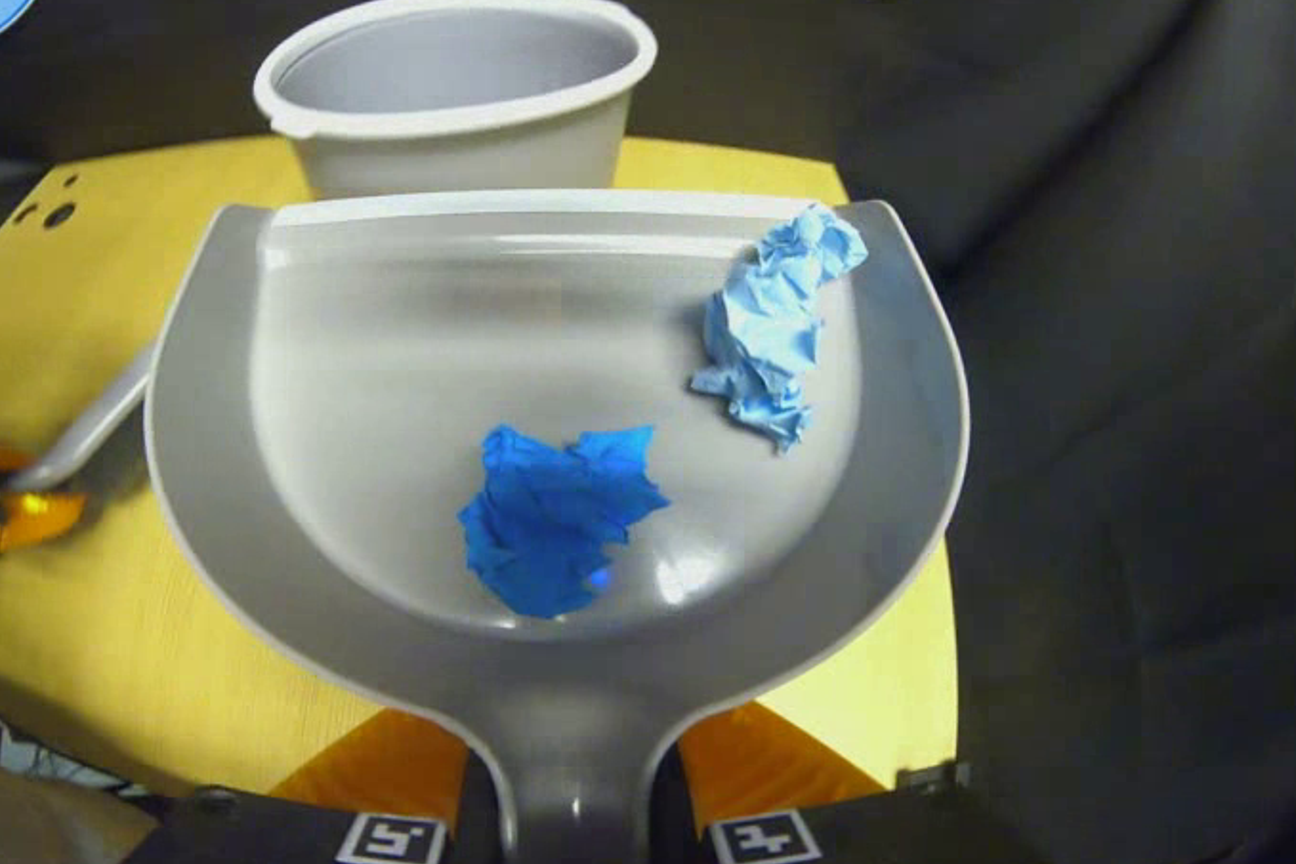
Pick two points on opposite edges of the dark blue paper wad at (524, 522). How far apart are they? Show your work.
Physical span ≈ 4.6 cm
Opposite edges: (458, 521), (638, 524)
Apparent span = √((638 − 458)² + (524 − 521)²) = 180 px
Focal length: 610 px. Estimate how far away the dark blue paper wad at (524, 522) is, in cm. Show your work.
Depth = focal length × physical span / apparent span = 610 × 4.6 / 180 = 15.6 cm
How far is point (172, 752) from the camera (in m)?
0.243
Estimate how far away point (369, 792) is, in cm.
7.9
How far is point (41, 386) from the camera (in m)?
0.362
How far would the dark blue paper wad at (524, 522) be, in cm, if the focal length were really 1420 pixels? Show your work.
Depth = focal length × physical span / apparent span = 1420 × 4.6 / 180 = 36.3 cm
